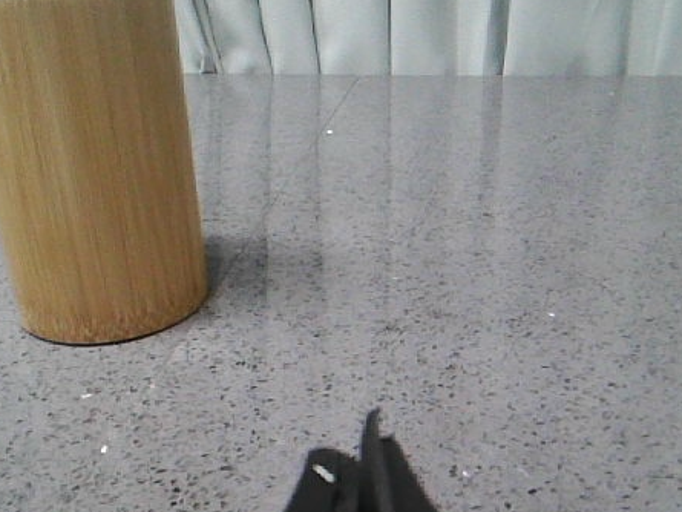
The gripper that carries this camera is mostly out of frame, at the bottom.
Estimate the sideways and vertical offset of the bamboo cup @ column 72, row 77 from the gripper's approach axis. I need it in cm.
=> Left by 9.5 cm and up by 5.0 cm.
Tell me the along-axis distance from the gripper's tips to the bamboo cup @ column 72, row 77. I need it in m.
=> About 0.168 m.
